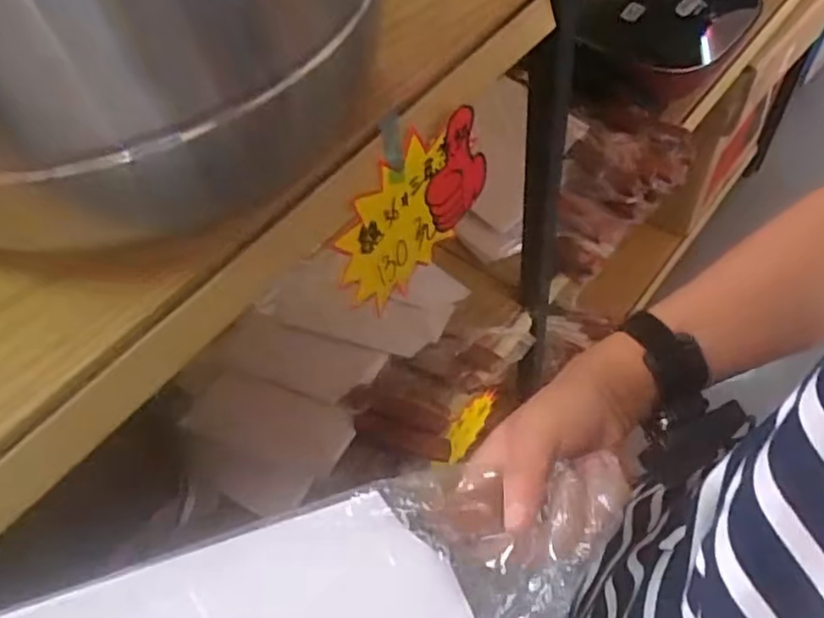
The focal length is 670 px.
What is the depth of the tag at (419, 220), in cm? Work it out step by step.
Opposite edges: (473, 110), (346, 287)
Real size ≈ 16.2 cm
Size in the image = √((473 - 346)² + (287 - 110)²) = 218 px
Distance from the camera = focal length · real size / size in the image = 670 · 16.2 / 218 = 49.8 cm
